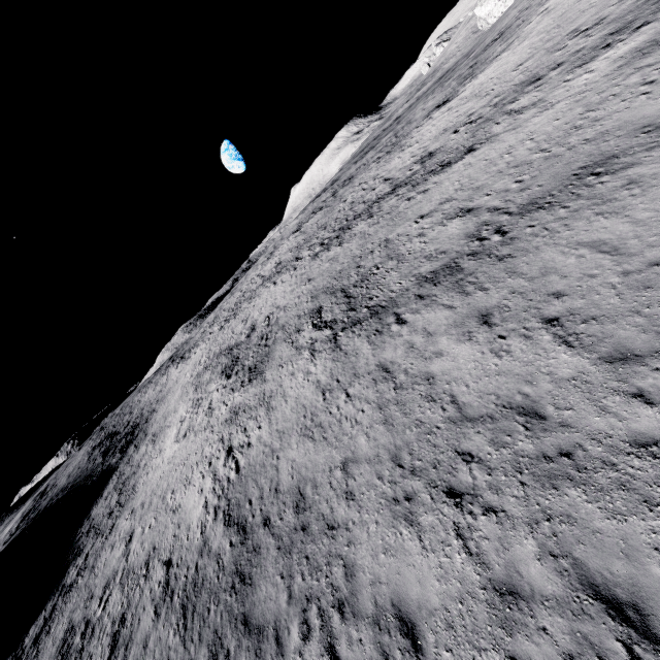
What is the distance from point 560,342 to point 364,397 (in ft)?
23.2

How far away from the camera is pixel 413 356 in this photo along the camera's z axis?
13.1m

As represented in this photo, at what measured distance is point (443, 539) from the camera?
8.02m

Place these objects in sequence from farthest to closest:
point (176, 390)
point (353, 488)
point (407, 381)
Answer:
1. point (176, 390)
2. point (407, 381)
3. point (353, 488)

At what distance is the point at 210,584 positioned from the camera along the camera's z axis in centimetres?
1258

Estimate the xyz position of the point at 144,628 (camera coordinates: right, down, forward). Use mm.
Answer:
(-7682, 12390, 13695)

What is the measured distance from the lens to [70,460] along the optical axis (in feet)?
247

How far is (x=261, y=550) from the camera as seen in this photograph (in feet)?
39.1

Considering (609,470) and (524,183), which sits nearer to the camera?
(609,470)

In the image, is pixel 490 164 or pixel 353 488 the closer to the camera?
pixel 353 488

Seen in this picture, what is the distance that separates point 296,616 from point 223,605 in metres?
3.78

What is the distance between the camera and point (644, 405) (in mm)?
7059

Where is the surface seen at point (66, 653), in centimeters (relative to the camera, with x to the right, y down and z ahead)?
(-1366, 1676, 1711)

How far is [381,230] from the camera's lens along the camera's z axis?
83.0 feet

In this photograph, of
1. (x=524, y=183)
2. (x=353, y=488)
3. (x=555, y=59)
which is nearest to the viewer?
(x=353, y=488)

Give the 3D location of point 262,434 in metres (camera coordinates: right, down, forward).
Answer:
(-3.57, 5.53, 17.44)

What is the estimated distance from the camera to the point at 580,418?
773 cm

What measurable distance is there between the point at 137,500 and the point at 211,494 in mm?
13740

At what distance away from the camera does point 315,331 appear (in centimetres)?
2161

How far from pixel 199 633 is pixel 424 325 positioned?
1384 cm

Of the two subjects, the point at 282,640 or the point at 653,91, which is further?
the point at 653,91

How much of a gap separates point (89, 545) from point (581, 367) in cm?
3657

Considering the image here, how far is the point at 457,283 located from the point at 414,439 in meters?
7.22
